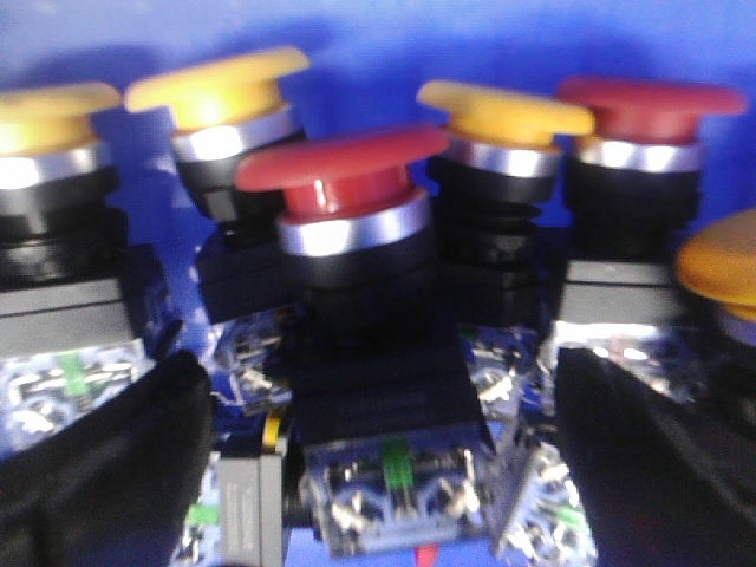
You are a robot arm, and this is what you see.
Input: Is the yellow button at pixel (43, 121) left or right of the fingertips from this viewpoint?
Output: left
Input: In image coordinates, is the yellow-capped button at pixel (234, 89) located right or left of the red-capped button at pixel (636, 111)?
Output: left
